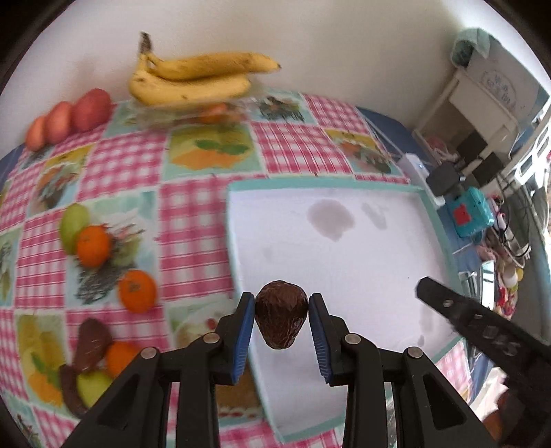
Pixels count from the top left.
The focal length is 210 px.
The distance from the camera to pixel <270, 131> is 0.279 m.
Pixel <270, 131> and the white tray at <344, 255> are 0.204 m apart.
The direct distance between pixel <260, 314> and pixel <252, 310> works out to 0.010 m.
